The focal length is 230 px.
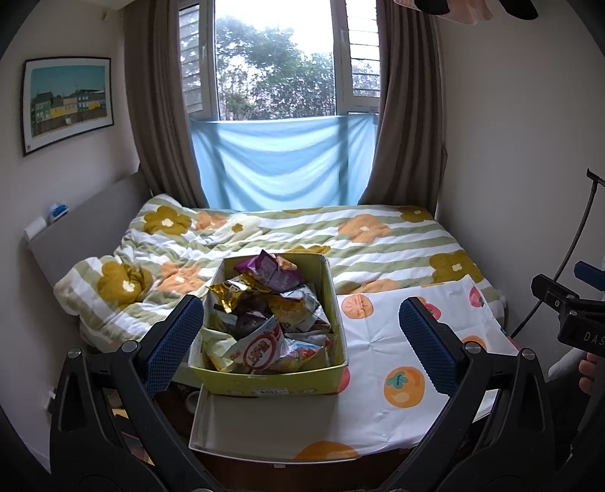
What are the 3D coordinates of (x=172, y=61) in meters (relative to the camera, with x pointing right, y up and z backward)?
(-0.933, 1.226, -1.117)

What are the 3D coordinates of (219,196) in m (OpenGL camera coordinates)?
(-0.674, 0.306, -1.788)

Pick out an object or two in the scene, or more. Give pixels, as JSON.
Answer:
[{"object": "window", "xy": [276, 64]}]

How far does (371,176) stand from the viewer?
1560 millimetres

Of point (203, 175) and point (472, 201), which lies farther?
point (203, 175)

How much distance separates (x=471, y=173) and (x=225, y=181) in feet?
5.759

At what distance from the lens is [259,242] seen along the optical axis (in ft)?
4.139

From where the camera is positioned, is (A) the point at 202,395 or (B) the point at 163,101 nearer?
(A) the point at 202,395

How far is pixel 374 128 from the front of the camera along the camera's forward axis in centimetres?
155.3

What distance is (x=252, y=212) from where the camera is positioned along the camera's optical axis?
1.506 meters

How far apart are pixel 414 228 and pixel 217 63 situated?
1811 mm

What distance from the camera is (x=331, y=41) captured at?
1.251m

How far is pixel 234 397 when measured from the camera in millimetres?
354

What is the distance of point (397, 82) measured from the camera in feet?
3.931

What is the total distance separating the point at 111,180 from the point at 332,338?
1718 millimetres

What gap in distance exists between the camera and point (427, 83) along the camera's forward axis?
1164 mm

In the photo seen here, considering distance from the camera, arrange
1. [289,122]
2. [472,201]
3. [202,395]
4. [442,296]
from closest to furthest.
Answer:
1. [202,395]
2. [442,296]
3. [472,201]
4. [289,122]

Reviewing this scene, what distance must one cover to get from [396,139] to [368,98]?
377 mm
